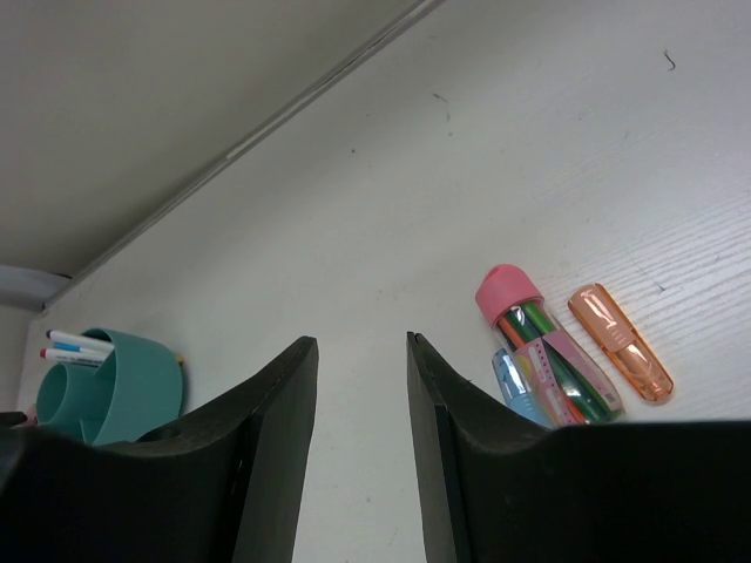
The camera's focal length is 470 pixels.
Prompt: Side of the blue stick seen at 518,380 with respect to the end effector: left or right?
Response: I'd say right.

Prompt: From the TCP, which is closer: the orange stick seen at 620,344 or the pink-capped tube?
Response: The answer is the pink-capped tube.

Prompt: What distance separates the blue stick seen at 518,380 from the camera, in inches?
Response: Somewhere near 12.6 inches.

